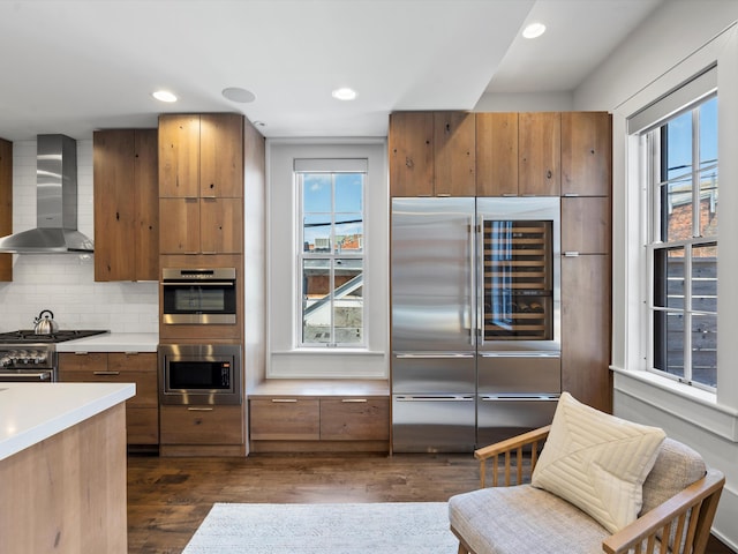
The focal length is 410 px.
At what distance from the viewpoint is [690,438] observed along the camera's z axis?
234 centimetres

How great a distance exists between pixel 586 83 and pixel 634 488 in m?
3.25

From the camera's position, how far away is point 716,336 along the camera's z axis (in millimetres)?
2229

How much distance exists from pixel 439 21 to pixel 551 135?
5.13 feet

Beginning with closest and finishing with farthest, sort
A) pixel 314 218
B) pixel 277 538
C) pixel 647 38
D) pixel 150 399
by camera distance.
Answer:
pixel 277 538 → pixel 647 38 → pixel 150 399 → pixel 314 218

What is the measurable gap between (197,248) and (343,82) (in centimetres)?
169

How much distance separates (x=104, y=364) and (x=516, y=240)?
11.1ft

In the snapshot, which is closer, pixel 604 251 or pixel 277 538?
pixel 277 538

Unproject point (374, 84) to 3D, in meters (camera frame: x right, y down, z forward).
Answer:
(0.03, -1.28, 2.73)

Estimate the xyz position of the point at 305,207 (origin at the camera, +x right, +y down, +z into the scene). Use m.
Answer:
(-0.63, -0.68, 3.99)

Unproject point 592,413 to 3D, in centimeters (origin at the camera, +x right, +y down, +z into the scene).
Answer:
(97, 60, 178)

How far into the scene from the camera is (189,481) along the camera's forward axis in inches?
112

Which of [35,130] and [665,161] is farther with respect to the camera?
[35,130]

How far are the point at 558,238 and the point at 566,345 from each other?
84 cm

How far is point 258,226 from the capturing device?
365 cm

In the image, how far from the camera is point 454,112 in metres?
3.18

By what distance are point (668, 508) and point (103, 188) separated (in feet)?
14.1

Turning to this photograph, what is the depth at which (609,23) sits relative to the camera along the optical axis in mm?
2746

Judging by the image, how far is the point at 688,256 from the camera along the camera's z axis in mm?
2521

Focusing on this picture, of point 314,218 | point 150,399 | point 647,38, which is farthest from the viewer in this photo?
point 314,218

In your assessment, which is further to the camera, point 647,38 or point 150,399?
point 150,399

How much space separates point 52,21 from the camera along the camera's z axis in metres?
2.04

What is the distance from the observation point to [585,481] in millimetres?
1621
